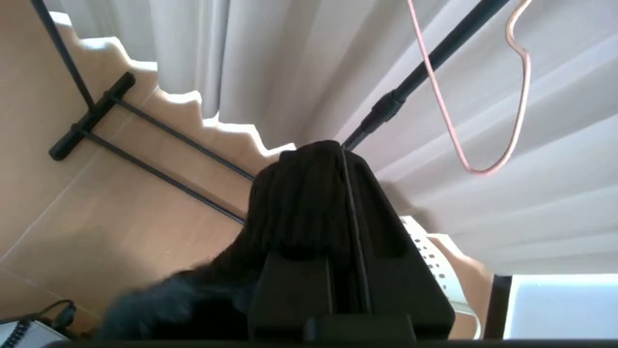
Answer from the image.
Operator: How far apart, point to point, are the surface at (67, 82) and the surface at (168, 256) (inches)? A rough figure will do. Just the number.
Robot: 29
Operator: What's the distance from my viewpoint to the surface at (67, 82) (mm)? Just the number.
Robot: 1147
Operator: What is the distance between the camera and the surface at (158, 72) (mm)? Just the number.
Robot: 1110
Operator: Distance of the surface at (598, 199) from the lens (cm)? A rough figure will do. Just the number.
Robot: 78
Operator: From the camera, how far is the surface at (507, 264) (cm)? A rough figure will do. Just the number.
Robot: 131
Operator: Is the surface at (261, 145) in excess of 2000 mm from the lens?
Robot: no
